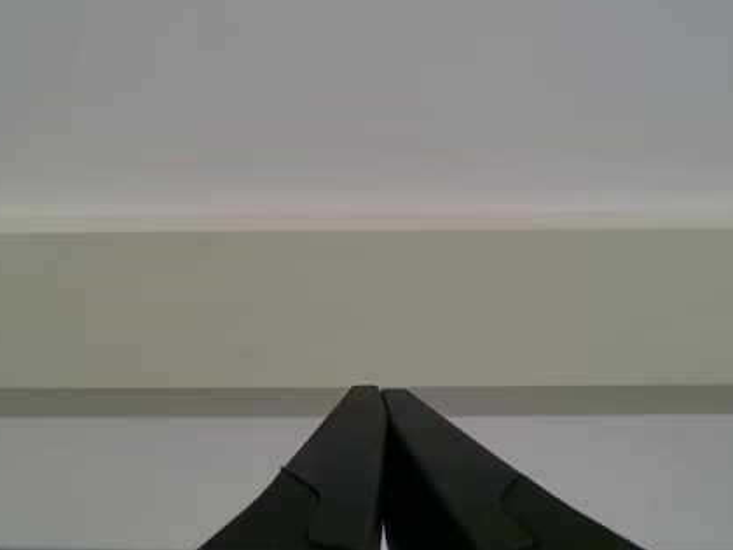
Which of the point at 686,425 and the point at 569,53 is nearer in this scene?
the point at 569,53

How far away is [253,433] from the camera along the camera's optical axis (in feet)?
1.253

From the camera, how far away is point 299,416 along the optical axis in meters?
0.379

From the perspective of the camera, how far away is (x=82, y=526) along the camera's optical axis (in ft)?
1.293

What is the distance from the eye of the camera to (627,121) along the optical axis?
0.333 m

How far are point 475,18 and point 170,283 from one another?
193 mm

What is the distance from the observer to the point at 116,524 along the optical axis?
395 mm

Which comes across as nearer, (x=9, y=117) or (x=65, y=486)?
(x=9, y=117)

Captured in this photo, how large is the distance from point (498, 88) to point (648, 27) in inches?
2.77

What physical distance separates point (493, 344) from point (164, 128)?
7.74 inches

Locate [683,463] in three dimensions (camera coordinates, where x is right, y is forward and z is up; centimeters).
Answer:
(17.1, 38.3, -10.2)

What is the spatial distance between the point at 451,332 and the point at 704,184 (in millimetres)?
141

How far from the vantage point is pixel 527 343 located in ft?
1.178

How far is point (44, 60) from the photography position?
31.4 cm

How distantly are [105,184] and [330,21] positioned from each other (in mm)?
135

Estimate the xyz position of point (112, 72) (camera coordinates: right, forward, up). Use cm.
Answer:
(-12.0, 31.7, 9.6)

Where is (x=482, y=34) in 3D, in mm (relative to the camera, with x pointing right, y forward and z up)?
(52, 318, 109)

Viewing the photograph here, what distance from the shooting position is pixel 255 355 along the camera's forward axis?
35.6 centimetres

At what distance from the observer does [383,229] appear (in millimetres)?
334

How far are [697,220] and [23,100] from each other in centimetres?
33.1
